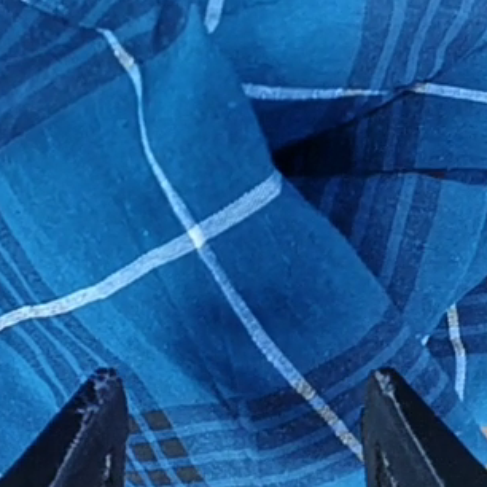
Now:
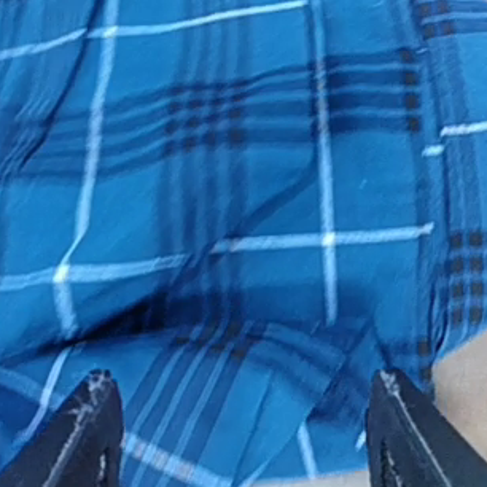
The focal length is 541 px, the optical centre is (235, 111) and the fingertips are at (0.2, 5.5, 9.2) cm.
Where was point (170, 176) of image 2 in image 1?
out of view
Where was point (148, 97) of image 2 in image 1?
out of view
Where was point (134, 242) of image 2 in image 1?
[321, 43]
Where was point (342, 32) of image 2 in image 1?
out of view
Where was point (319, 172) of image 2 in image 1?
out of view
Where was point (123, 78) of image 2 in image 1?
out of view
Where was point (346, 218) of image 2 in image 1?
out of view
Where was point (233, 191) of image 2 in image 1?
out of view
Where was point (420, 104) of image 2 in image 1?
out of view
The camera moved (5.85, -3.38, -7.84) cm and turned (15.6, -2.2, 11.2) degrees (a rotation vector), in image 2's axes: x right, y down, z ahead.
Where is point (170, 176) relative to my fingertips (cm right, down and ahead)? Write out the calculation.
In image 1: out of view, so can't triangulate
Estimated depth ≈ 19.6 cm
Right of the camera = (x − centre x) × depth ÷ focal length = (170 − 235) × 19.6 ÷ 541 = -2.4 cm
Down from the camera = (y − centre y) × depth ÷ focal length = (176 − 111) × 19.6 ÷ 541 = 2.4 cm
Offset = (right, down, depth) − fingertips = (-2.4, 2.4, 19.6) − (0.2, 5.5, 9.2) = (-2.6, -3.1, 10.4) cm
Between the fingers? no
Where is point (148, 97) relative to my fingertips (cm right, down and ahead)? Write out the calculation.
In image 1: out of view, so can't triangulate
Estimated depth ≈ 22.8 cm
Right of the camera = (x − centre x) × depth ÷ focal length = (148 − 235) × 22.8 ÷ 541 = -3.7 cm
Down from the camera = (y − centre y) × depth ÷ focal length = (97 − 111) × 22.8 ÷ 541 = -0.6 cm
Offset = (right, down, depth) − fingertips = (-3.7, -0.6, 22.8) − (0.2, 5.5, 9.2) = (-3.9, -6.1, 13.6) cm
Between the fingers? no
